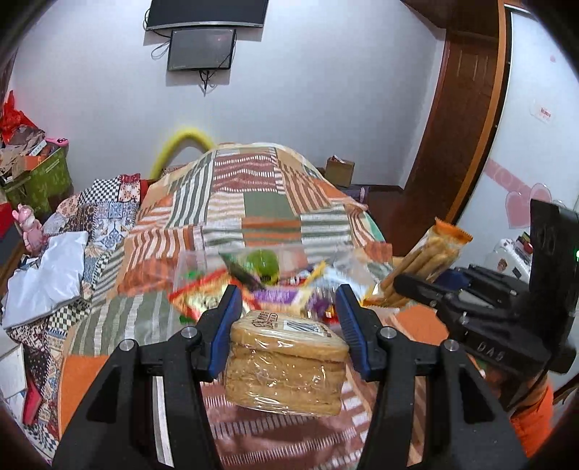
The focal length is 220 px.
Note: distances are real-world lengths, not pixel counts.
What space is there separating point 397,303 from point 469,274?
0.253 feet

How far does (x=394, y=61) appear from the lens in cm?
131.9

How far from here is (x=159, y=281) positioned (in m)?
0.33

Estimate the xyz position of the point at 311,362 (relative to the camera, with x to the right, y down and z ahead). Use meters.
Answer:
(0.009, 0.054, 0.083)

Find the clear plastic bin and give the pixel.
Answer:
[188, 264]

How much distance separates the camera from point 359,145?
5.886ft

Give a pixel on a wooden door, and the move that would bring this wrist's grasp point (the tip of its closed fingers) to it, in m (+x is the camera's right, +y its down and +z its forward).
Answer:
(456,127), offset (1.496, -0.992, 1.280)

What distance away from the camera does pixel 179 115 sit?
3.830 ft

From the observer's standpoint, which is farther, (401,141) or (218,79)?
(401,141)

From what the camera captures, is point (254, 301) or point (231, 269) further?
point (231, 269)

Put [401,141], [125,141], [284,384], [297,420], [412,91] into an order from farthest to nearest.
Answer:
[401,141]
[412,91]
[125,141]
[297,420]
[284,384]

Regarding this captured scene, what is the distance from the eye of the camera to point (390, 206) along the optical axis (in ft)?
6.74

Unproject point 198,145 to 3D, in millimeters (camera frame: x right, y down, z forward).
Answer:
(-624, -597, 1337)

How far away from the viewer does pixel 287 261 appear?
1.346 feet

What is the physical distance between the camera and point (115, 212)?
70.0 cm

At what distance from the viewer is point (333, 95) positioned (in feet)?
4.68

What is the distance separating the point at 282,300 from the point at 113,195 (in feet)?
2.98

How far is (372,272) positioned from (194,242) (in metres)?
0.34

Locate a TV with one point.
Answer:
[203,47]

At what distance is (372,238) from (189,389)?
53.6 centimetres
